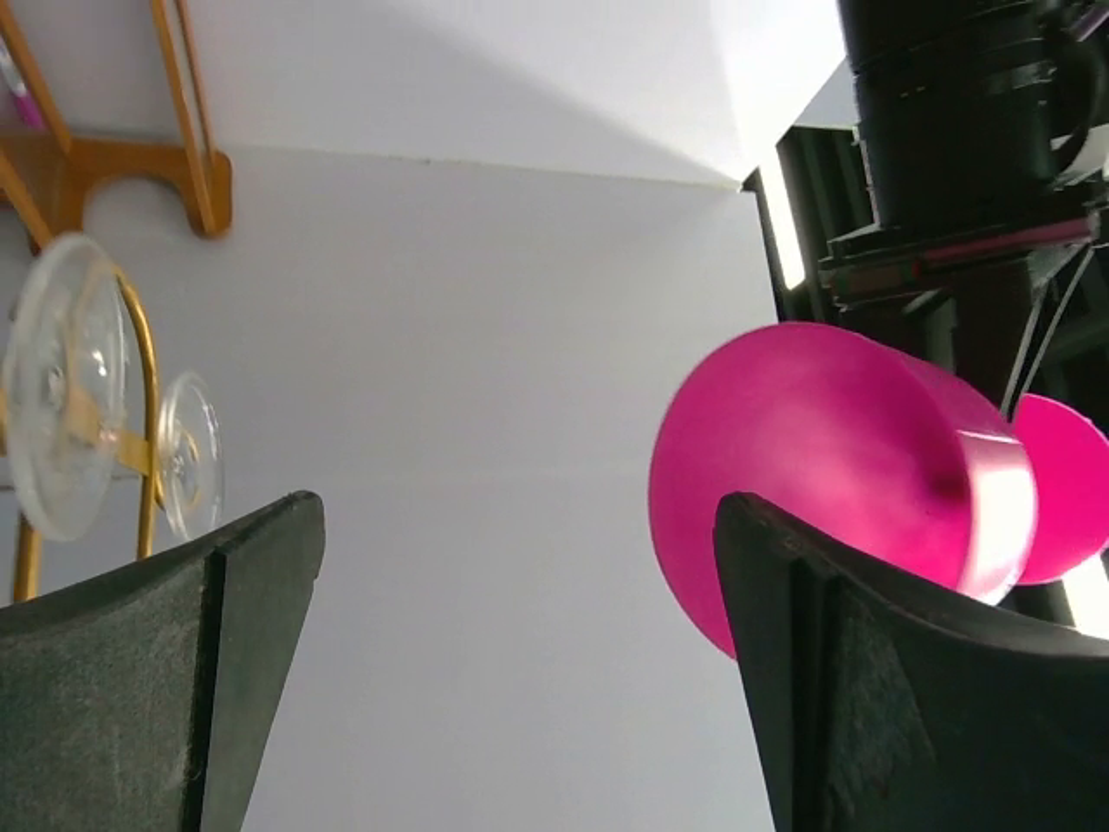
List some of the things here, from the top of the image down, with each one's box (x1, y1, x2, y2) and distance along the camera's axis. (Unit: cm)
wooden rack: [0, 0, 232, 250]; 65.8 cm
pink plastic object: [12, 94, 45, 130]; 57.6 cm
clear plastic disc: [2, 234, 126, 541]; 15.6 cm
clear plastic disc: [156, 373, 224, 541]; 26.3 cm
pink plastic object: [1014, 395, 1109, 584]; 24.3 cm

